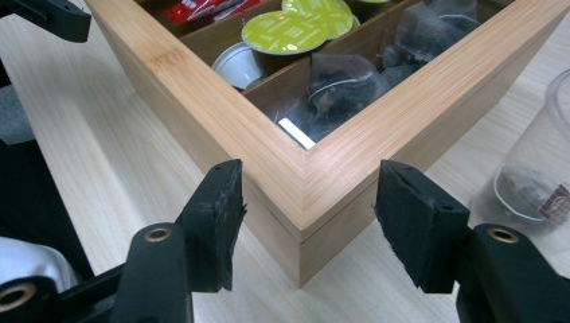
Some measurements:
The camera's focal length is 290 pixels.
[request] In terms of distance to the camera, which is greater: the surface at column 218, row 43 or the surface at column 45, row 170? Answer in a sentence.
[reply] That would be the surface at column 45, row 170.
[request] Verify: the surface at column 524, row 137 has smaller depth from the camera than the surface at column 395, row 277.
[reply] Yes
[request] hey which is further back, the surface at column 438, row 26 or the surface at column 332, row 216
Answer in a sentence.
[reply] It's the surface at column 438, row 26.
[request] I want to know how far the surface at column 225, row 137 is from the camera. Answer in a sentence.
[reply] The camera is 11.9 cm from the surface at column 225, row 137.
[request] how far apart the surface at column 332, row 216 and the surface at column 45, row 170
Tell me briefly.
[reply] approx 31.5 cm
